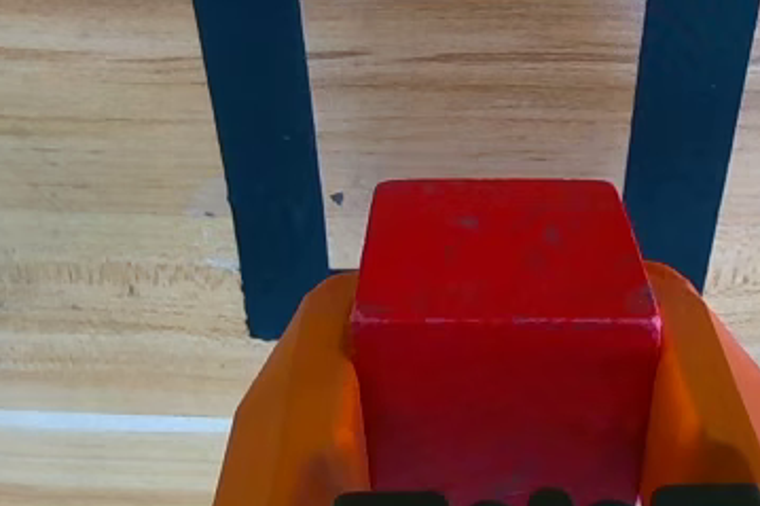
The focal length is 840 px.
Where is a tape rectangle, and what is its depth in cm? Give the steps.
Pixel: (257, 98)
Opposite edges: (212, 103), (310, 87)
Apparent span = sqrt((310 - 212)^2 + (103 - 87)^2) = 99 px
Physical span ≈ 2.0 cm
Distance = focal length * physical span / apparent span = 840 * 2.0 / 99 = 17.0 cm
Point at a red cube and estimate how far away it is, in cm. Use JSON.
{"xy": [502, 312], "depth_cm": 10.8}
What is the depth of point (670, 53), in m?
0.152
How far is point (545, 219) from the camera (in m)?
0.125
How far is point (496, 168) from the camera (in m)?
0.167
